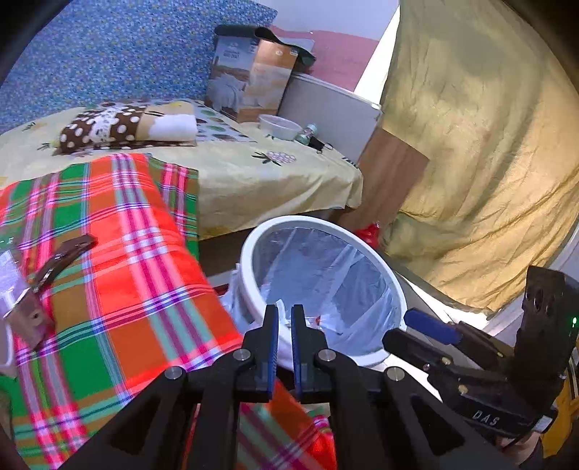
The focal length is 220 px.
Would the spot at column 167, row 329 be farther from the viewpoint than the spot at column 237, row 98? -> no
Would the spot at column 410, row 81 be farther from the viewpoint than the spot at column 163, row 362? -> yes
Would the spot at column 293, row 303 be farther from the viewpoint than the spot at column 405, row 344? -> yes
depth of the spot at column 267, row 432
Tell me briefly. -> The spot at column 267, row 432 sits about 12.4 centimeters away.
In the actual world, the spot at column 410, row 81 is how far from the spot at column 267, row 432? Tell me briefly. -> That's roughly 123.3 centimeters.
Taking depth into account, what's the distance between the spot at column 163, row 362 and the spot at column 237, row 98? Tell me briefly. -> roughly 118.5 centimeters
